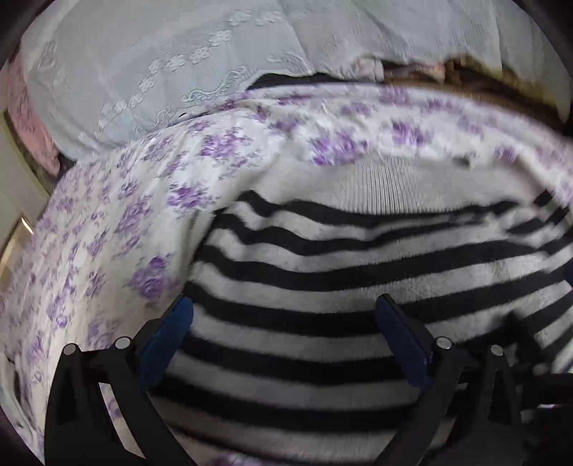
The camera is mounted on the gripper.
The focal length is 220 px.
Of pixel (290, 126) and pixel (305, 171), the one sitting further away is pixel (290, 126).
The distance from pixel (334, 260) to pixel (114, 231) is 26.4 cm.
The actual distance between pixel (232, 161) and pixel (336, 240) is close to 16.8 cm.
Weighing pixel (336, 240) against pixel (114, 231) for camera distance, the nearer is pixel (336, 240).
